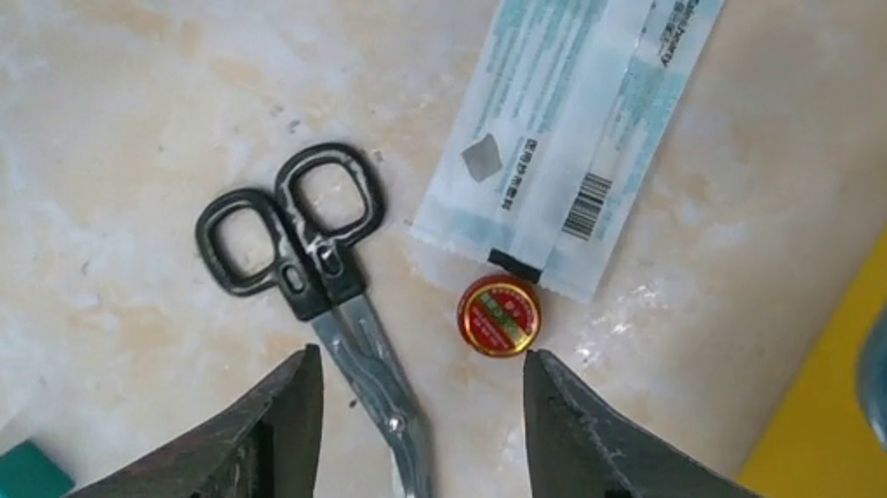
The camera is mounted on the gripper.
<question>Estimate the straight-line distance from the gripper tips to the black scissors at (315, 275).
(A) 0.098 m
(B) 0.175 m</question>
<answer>A</answer>
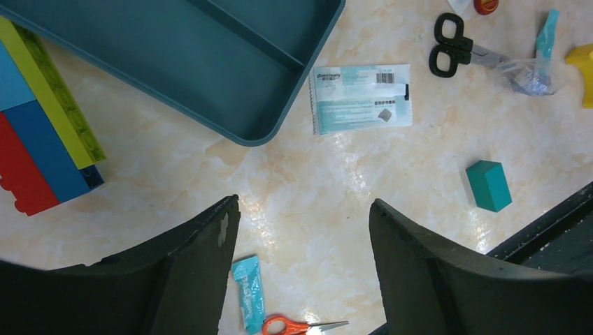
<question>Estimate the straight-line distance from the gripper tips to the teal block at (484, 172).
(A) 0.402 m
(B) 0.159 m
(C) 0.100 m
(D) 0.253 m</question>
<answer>D</answer>
